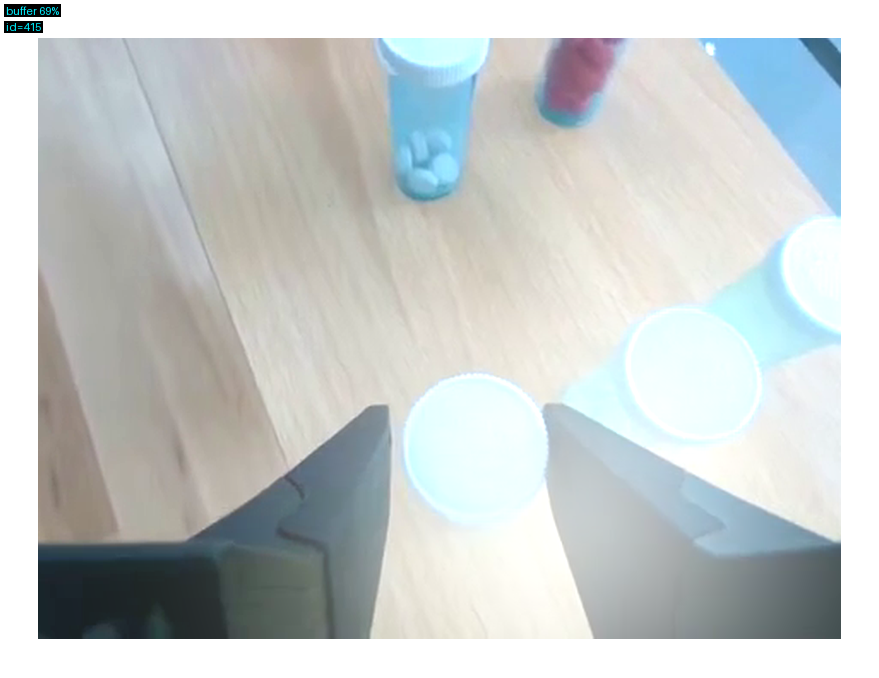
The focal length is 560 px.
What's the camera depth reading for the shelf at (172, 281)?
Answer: ~33.1 centimeters
